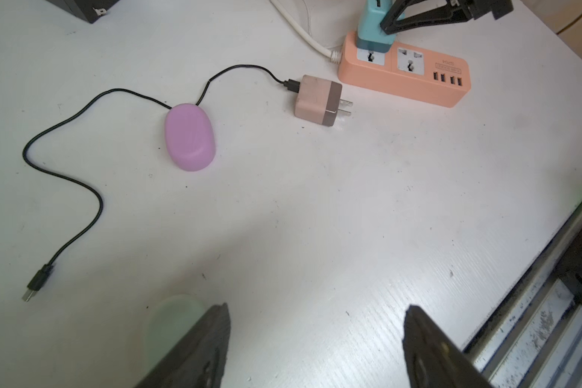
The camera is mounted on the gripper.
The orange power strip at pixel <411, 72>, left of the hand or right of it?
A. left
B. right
B.
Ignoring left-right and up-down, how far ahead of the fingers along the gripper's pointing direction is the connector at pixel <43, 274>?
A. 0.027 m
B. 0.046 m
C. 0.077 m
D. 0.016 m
C.
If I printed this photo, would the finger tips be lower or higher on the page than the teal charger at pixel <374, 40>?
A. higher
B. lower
B.
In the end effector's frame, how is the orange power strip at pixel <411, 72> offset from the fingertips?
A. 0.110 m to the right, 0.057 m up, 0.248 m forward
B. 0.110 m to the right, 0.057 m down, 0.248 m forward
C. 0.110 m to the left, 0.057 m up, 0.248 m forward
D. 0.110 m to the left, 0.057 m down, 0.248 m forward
A.
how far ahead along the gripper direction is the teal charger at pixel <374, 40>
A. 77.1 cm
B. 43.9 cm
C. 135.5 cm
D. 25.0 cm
D.
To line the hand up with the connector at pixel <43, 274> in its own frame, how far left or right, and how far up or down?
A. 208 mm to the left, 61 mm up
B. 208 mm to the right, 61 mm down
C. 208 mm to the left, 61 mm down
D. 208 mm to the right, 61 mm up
C.
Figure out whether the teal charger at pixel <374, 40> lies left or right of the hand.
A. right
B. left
A.
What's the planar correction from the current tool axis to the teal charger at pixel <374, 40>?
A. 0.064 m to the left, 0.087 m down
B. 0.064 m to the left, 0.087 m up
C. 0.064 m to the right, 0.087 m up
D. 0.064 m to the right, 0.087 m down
C.
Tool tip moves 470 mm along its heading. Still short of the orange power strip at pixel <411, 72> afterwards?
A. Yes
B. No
B.
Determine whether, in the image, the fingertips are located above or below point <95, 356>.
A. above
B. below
A.
